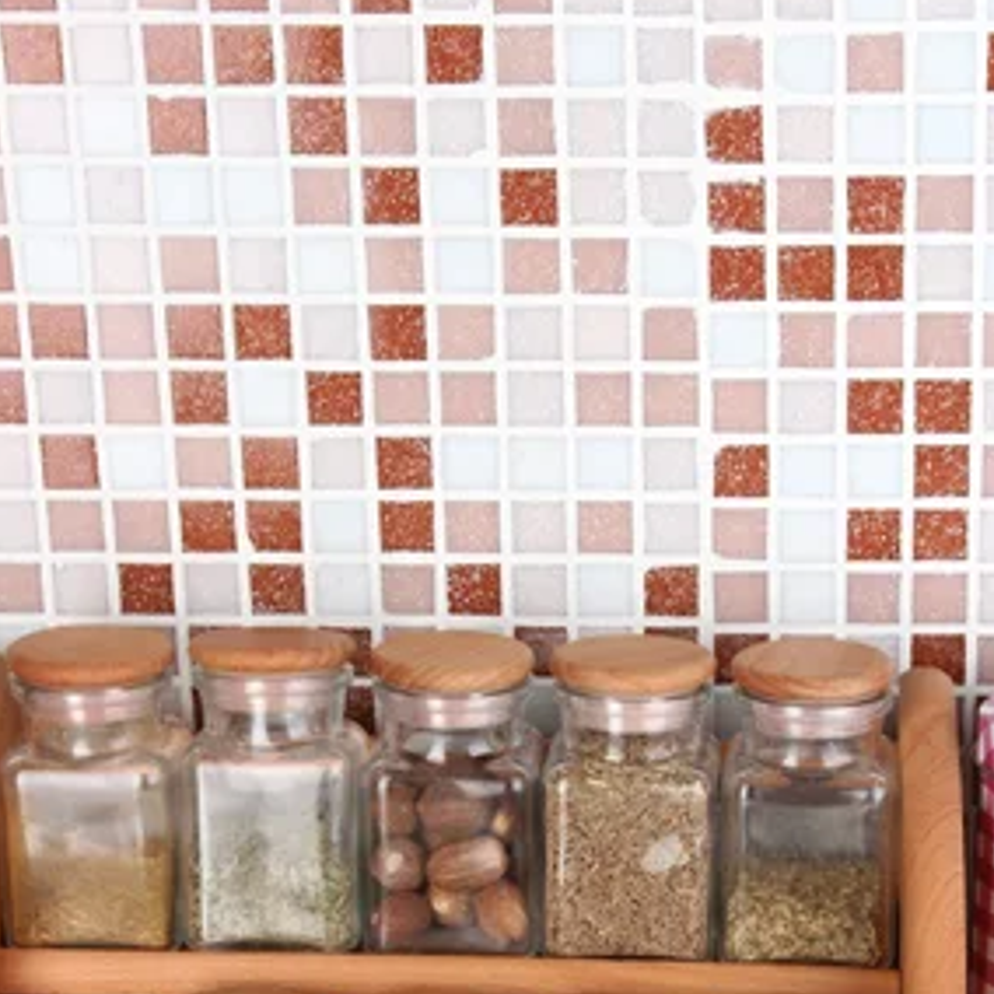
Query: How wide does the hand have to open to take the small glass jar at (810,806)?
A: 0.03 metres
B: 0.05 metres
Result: B
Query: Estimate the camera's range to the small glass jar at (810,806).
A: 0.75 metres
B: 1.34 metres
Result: B
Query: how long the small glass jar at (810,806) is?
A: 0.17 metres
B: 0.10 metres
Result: B
